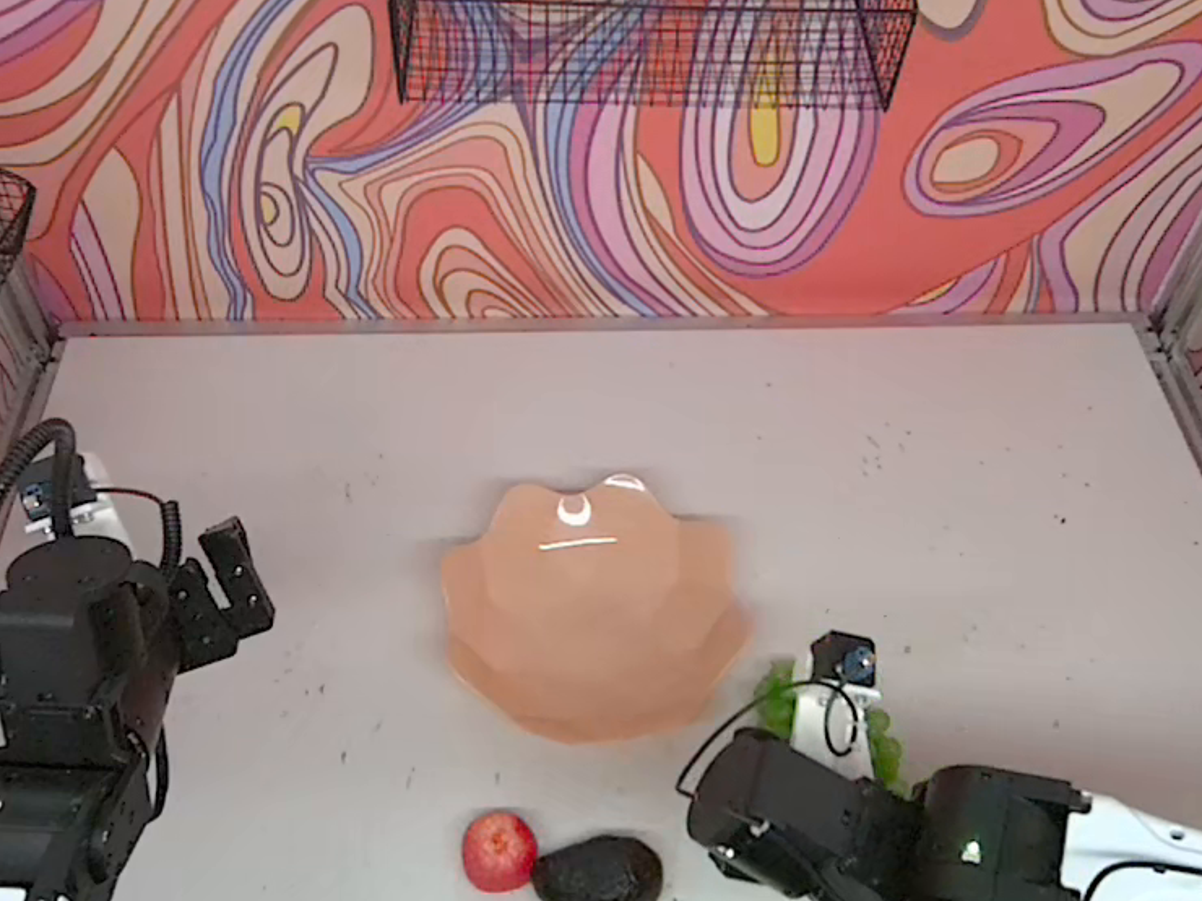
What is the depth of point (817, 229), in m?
1.207
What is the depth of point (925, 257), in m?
1.230
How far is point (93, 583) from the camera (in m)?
0.550
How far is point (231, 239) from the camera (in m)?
1.191
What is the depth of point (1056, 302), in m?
1.284
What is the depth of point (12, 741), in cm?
55.9
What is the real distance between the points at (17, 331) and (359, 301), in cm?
35.2
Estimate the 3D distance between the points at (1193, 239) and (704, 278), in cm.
50.3
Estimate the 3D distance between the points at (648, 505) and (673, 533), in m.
0.032
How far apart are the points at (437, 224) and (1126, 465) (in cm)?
70.4
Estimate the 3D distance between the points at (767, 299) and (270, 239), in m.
0.522
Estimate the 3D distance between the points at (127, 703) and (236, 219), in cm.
69.0
